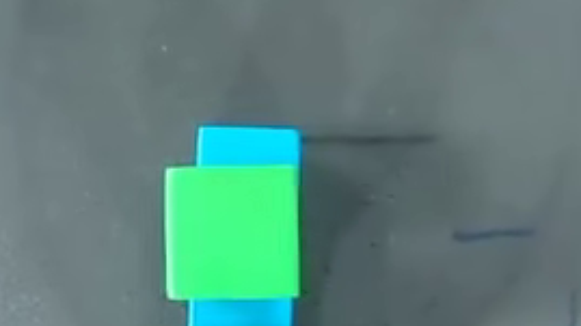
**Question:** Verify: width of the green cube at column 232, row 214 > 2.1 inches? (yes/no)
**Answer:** No

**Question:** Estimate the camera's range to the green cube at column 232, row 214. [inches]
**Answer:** About 4.0 inches

